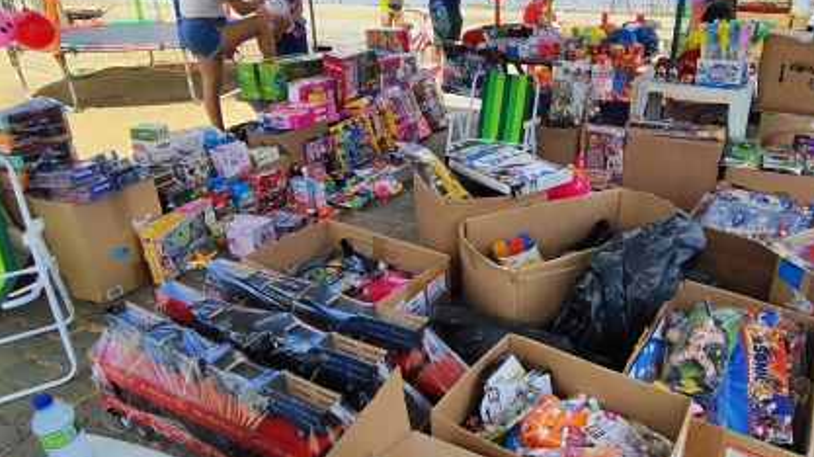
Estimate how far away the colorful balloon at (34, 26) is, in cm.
374.6
